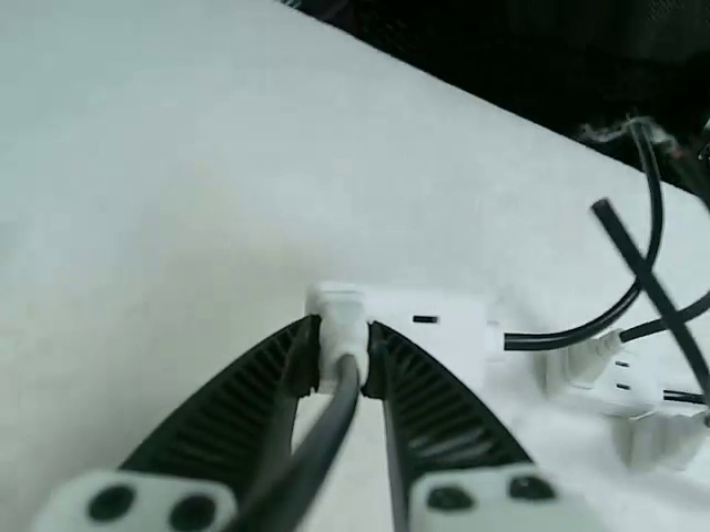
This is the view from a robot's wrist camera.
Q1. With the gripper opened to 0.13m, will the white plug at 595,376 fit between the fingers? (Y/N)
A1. Y.

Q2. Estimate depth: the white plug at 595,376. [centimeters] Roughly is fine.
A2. 24cm.

